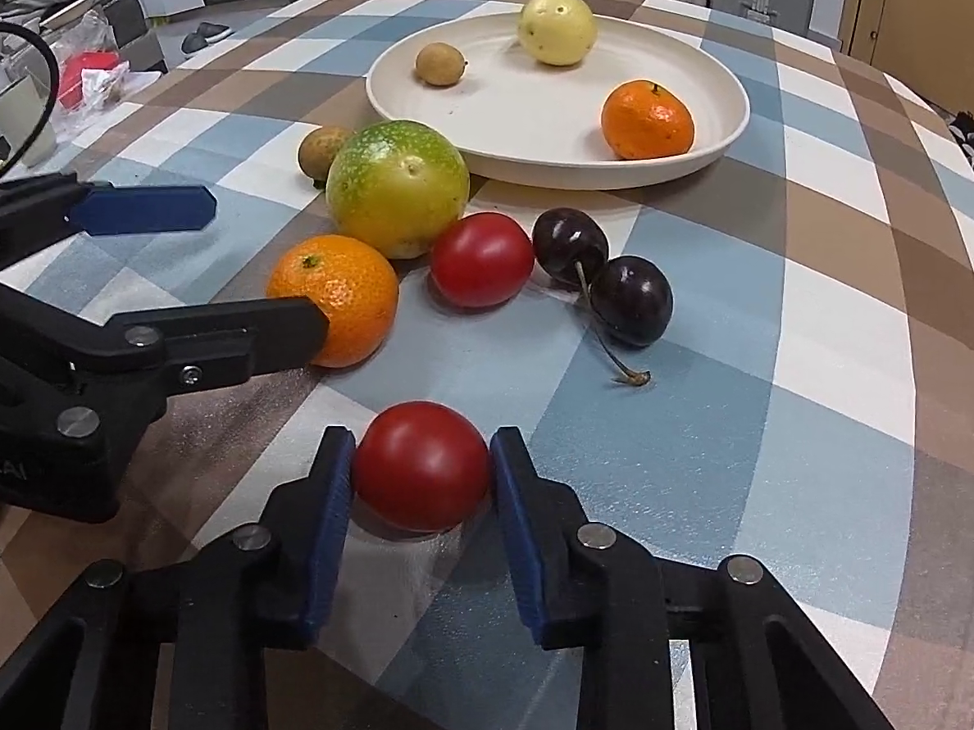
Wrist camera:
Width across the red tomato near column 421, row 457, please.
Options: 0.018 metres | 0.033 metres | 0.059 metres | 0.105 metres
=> 0.033 metres
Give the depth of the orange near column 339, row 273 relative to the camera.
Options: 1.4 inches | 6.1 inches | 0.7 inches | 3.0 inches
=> 6.1 inches
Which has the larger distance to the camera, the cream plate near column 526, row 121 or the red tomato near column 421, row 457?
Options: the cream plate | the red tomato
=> the cream plate
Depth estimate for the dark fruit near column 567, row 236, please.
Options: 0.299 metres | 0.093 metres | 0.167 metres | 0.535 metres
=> 0.167 metres
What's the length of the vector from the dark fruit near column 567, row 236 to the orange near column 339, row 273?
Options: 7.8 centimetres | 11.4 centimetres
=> 7.8 centimetres
